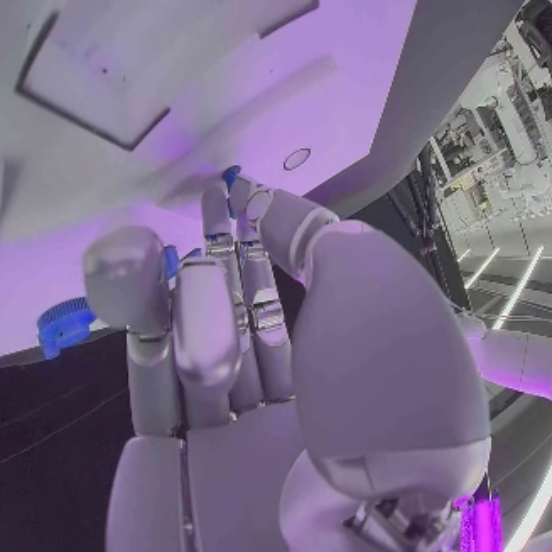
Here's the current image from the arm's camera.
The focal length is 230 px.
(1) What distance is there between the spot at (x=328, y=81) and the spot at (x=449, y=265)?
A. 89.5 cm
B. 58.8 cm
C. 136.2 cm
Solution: C. 136.2 cm
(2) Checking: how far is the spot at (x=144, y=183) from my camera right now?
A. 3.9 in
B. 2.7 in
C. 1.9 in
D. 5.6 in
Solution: A. 3.9 in
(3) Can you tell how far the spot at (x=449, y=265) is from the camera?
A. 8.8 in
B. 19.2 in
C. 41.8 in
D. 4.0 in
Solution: C. 41.8 in
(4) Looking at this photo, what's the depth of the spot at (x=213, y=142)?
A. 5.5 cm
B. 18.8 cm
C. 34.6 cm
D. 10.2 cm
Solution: D. 10.2 cm
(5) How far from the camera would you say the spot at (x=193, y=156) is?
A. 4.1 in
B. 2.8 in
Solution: A. 4.1 in
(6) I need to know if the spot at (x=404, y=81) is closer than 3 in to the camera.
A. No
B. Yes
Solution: A. No
